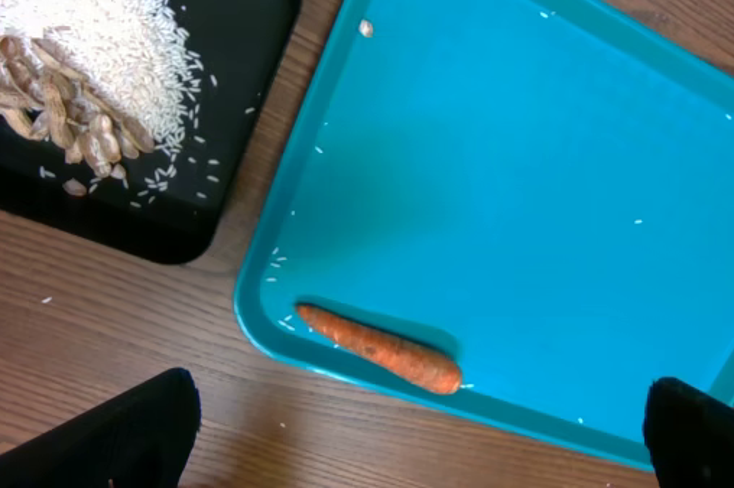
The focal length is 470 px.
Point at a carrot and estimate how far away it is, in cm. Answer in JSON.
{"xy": [411, 360], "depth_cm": 32.7}
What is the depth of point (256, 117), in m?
0.294
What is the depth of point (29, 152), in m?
0.278
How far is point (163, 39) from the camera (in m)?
0.272
